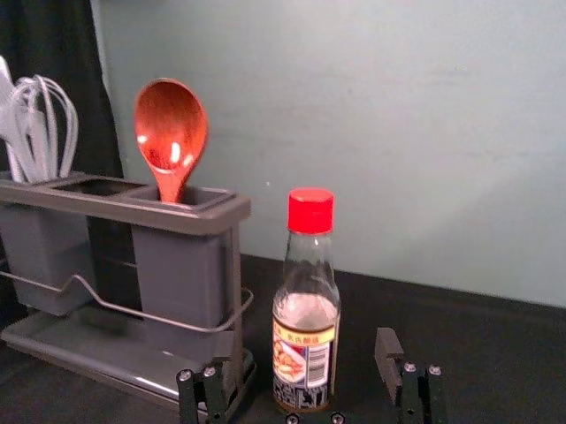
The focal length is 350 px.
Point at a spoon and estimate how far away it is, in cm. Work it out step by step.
Position in the image: (170, 115)
Opposite edges: (137, 140), (205, 140)
Span in pixels = 205 - 137 = 68 px
Physical span: about 5.2 cm
Depth = focal length * physical span / span in pixels = 350 * 5.2 / 68 = 26.8 cm
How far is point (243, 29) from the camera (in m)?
0.737
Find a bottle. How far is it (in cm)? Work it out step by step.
Position in the image: (307, 298)
Opposite edges: (273, 300), (339, 300)
Span in pixels = 339 - 273 = 66 px
Physical span: about 4.4 cm
Depth = focal length * physical span / span in pixels = 350 * 4.4 / 66 = 23.3 cm
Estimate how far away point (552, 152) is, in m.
0.623
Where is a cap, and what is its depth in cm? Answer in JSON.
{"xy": [311, 205], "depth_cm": 20.2}
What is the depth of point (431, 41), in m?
0.635
